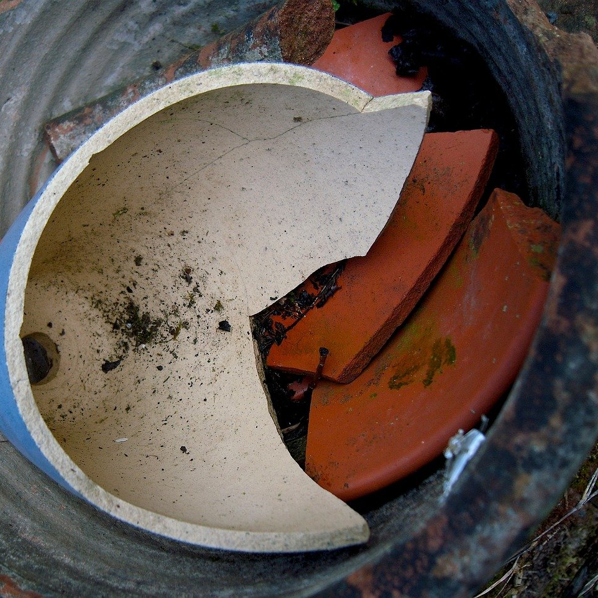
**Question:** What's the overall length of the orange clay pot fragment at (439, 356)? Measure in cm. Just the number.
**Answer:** 12.8

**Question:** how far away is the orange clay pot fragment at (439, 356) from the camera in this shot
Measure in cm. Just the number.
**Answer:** 30.6

